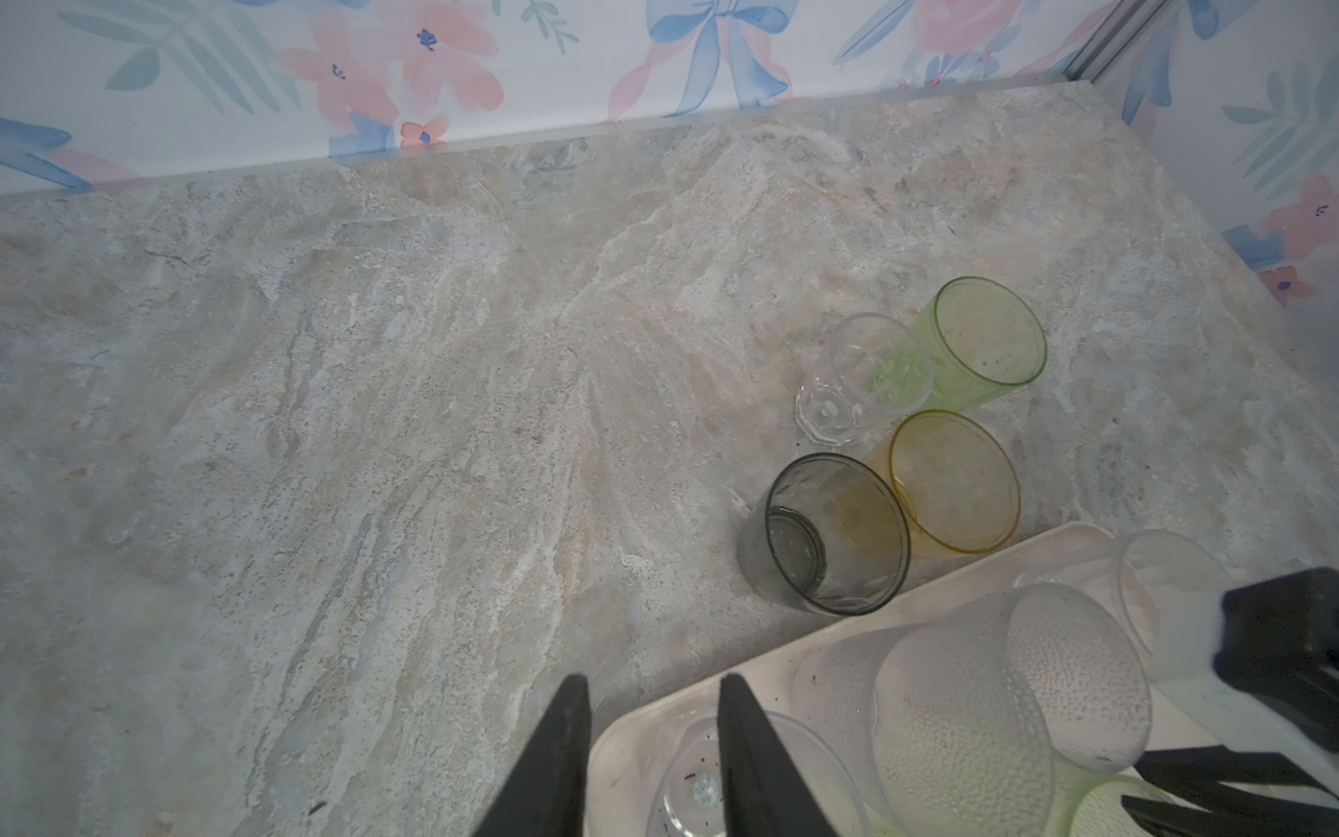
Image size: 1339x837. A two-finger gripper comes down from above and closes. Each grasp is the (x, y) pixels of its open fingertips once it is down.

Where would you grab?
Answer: [[861, 428], [935, 585]]

